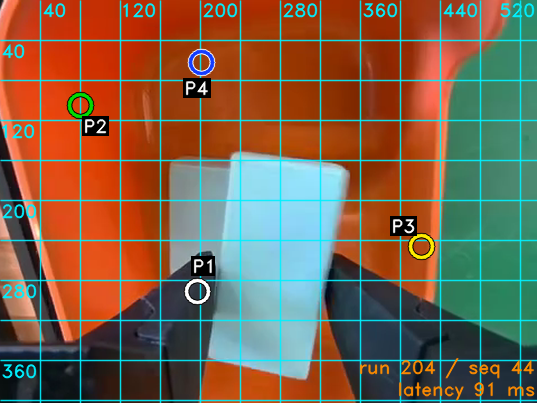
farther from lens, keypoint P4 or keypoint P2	Keypoint P4
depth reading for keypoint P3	4.3in
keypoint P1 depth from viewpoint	3.1in
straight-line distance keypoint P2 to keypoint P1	2.5in
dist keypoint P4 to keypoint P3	3.6in
